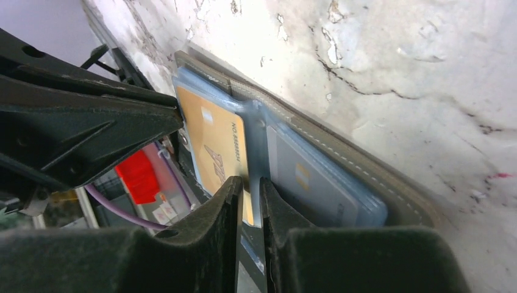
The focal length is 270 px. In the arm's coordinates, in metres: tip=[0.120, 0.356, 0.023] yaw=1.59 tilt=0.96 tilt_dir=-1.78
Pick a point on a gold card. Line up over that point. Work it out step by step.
Gold card: at (214, 125)
Spot straight below the gripper: (250, 181)
Offset right in the picture: about -0.021 m
Offset up in the picture: about 0.029 m
Picture right, in the arm's axes = (cos(yaw), sin(yaw)) = (cos(1.59), sin(1.59)) = (-0.019, 1.000)
Picture up, in the arm's axes = (-sin(yaw), cos(yaw)) = (-1.000, -0.019)
Move = offset right * picture right + offset up * picture up = -0.021 * (-0.019, 1.000) + 0.029 * (-1.000, -0.019) = (-0.029, -0.022) m
New position = tip + move = (0.120, 0.356) + (-0.029, -0.022) = (0.091, 0.334) m
Length of the move = sqrt((-0.029)^2 + (-0.022)^2) = 0.036 m
Lined up before moving (within 0.02 m)? 0.036 >= 0.02, so no
